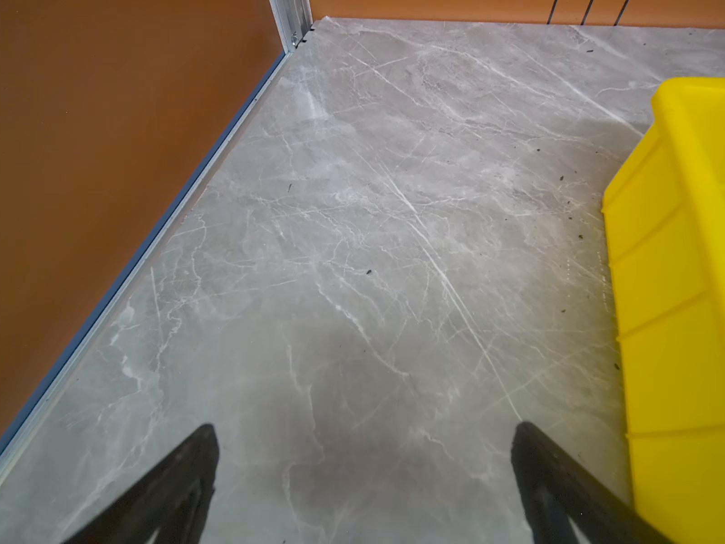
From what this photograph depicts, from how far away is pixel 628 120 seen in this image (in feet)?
0.837

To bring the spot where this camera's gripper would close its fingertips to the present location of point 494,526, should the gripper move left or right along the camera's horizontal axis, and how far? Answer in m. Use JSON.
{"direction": "right", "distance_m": 0.059}

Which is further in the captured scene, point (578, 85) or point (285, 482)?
point (578, 85)

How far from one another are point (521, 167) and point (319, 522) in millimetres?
261

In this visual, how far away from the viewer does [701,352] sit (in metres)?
0.113

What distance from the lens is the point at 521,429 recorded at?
91 mm

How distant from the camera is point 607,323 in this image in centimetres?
17.4

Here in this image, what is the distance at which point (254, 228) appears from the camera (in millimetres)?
246

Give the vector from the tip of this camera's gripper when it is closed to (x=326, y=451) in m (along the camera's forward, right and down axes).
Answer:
(0.070, -0.021, 0.040)

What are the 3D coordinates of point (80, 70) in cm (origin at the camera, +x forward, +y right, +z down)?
(23.2, -21.2, -14.2)

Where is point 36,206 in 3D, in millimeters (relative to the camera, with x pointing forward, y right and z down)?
(221, -231, -43)

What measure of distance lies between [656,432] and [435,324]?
0.107m

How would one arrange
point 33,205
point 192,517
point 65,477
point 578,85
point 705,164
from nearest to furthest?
point 192,517
point 705,164
point 65,477
point 33,205
point 578,85

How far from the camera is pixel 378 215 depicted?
23.7 centimetres

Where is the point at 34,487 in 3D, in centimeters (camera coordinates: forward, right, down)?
(17.4, -18.0, 11.1)

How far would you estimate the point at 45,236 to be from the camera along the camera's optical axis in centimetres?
22.8

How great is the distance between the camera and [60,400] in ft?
0.643

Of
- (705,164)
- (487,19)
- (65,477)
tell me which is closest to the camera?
(705,164)

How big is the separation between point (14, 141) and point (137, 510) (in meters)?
0.264

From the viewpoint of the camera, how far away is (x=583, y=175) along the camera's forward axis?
0.231m

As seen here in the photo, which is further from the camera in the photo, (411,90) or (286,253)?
(411,90)

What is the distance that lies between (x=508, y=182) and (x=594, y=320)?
0.372 ft

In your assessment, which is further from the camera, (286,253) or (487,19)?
(487,19)

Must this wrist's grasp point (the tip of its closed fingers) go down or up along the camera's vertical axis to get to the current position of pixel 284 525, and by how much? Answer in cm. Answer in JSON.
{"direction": "down", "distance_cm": 6.6}

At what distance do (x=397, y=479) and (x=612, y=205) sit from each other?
0.208 metres

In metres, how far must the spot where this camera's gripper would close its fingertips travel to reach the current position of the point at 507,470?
0.098

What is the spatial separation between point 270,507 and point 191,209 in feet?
0.714
